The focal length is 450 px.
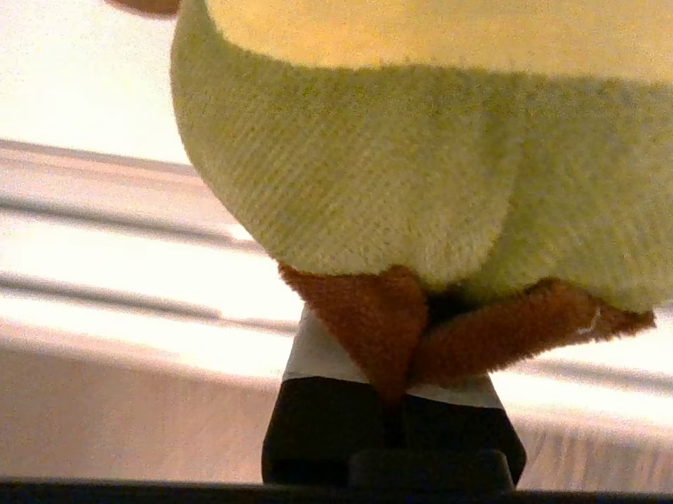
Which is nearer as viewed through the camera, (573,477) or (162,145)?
(162,145)

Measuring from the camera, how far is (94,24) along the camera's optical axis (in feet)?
0.68

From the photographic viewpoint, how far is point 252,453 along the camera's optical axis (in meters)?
0.30

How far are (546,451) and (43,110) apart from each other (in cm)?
35.5

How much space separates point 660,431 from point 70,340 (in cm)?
29.9

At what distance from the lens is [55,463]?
295 mm

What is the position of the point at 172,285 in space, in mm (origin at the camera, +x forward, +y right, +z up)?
(222, -82, -17)

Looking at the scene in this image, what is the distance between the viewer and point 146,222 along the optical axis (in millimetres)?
219

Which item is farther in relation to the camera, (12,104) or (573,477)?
(573,477)

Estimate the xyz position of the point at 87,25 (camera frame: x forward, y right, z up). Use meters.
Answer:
(0.208, -0.118, 0.107)

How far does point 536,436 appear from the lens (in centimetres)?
29.8

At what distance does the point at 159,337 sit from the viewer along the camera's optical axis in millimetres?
224

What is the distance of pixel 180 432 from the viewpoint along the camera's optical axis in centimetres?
29.5

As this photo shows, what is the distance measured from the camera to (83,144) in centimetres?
21.2

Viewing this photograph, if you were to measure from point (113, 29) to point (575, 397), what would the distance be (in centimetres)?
28.8

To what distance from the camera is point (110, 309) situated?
22.3cm

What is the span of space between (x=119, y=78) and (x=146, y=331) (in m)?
0.12

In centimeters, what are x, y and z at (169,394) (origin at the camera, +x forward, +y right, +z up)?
(29.5, -11.1, -9.5)

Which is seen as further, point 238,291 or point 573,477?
point 573,477

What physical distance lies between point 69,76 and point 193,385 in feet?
0.64

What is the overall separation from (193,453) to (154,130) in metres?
0.21
